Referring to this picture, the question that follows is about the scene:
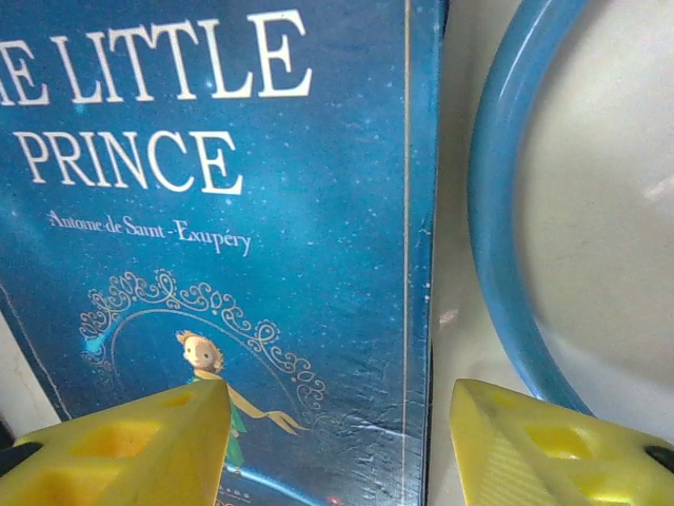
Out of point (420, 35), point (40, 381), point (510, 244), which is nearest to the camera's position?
point (420, 35)

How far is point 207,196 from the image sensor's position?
0.290 feet

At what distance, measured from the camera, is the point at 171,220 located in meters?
0.095

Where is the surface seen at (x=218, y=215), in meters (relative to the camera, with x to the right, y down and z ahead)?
(-0.025, -0.008, 0.090)

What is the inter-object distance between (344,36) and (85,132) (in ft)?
0.208

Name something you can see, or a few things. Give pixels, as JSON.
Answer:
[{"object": "cable", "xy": [493, 211]}]

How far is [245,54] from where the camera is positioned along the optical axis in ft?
0.235

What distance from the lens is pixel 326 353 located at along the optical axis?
9.9cm

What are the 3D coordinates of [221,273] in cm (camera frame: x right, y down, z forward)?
(-2.7, 0.5, 9.8)

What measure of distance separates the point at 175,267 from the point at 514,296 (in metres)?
0.080

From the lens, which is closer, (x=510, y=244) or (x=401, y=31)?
(x=401, y=31)

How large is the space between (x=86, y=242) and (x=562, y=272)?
0.116 meters

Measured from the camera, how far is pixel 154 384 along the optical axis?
13.2 cm

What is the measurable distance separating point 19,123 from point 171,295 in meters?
0.054

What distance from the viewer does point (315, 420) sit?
4.55 inches

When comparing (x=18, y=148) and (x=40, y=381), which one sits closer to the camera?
(x=18, y=148)

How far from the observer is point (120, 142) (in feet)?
0.294

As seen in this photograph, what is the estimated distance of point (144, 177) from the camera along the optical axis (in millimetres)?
92
